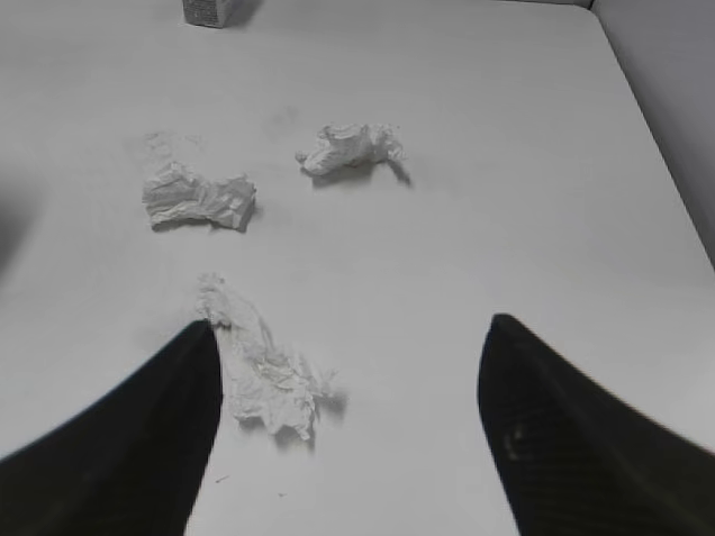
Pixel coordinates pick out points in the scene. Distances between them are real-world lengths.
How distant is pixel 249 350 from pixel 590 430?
26.7 centimetres

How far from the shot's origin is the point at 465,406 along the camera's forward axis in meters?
0.327

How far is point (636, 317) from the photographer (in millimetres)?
375

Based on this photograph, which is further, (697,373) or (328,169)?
(328,169)

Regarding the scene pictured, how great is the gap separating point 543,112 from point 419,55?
0.454ft

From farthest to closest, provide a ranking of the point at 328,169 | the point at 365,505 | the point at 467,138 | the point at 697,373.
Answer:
the point at 467,138, the point at 328,169, the point at 697,373, the point at 365,505

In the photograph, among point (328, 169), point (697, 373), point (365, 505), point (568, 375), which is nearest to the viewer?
point (568, 375)

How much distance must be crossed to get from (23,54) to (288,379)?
0.426 meters

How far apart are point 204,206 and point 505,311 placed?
0.219m

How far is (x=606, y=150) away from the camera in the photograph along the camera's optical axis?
0.481m

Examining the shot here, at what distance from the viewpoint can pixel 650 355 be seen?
358 millimetres

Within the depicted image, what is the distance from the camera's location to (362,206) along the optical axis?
42.0 centimetres

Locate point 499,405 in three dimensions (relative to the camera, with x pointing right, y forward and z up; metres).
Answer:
(0.028, 0.110, -0.027)

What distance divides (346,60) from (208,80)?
0.136m

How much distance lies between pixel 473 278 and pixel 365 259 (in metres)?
0.077

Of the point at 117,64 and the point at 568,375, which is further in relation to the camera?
the point at 117,64

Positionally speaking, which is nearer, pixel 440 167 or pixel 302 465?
pixel 302 465

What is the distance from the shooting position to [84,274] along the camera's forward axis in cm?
36.6

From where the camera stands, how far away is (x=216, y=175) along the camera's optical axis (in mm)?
431

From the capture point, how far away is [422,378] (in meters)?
0.337

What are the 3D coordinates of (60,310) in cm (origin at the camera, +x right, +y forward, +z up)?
(-18.5, 34.8, -2.6)

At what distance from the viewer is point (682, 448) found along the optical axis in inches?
2.89

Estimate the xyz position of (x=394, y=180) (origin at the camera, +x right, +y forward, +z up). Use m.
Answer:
(0.029, 0.441, 0.071)
